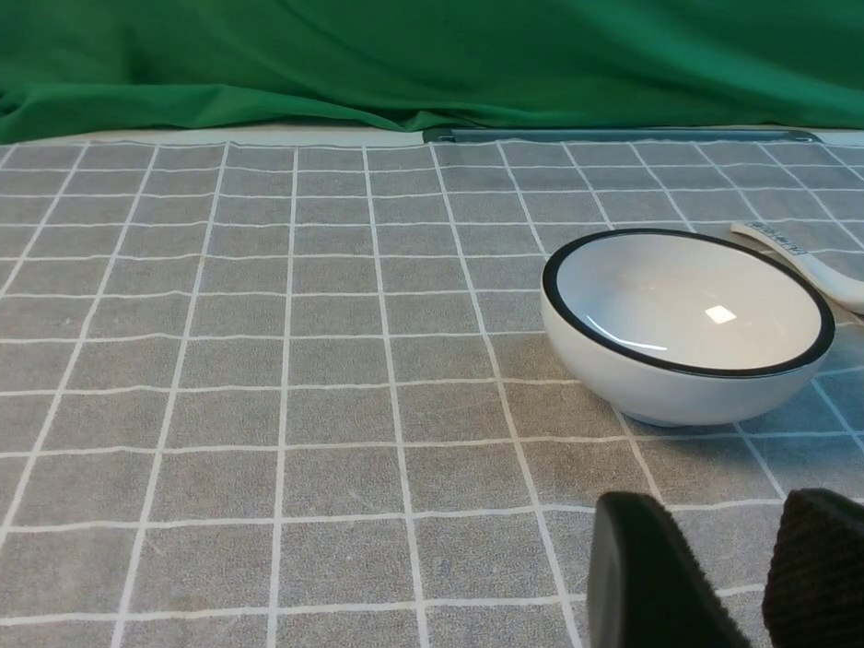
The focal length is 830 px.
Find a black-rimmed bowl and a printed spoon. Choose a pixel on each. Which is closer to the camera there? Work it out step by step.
Black-rimmed bowl: pixel (685, 324), depth ≈ 36.7 cm
Printed spoon: pixel (842, 277), depth ≈ 44.4 cm
Compare the depths: 36.7 < 44.4
Closer: black-rimmed bowl
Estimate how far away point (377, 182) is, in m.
0.548
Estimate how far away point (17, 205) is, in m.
0.511
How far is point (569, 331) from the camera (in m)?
0.318
